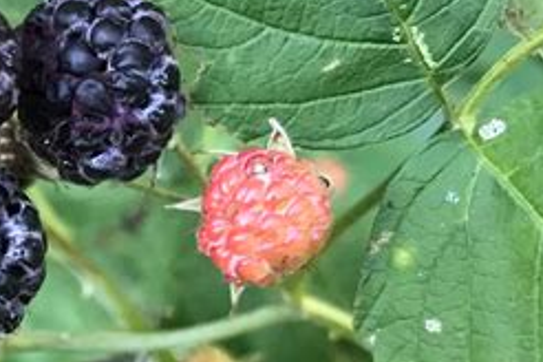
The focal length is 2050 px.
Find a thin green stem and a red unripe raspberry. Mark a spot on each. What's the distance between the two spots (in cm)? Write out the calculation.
Thin green stem: at (47, 345), depth ~ 18.3 cm
Red unripe raspberry: at (263, 215), depth ~ 16.4 cm
Difference across the image ~ 2.0 cm
Depth difference = 18.3 - 16.4 = 1.9 cm
Distance = sqrt(difference across the image**2 + depth difference**2) = sqrt(2.0**2 + 1.9**2) = 2.8 cm
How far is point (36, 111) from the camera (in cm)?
16.6
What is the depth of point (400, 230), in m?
0.172
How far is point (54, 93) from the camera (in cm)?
16.4
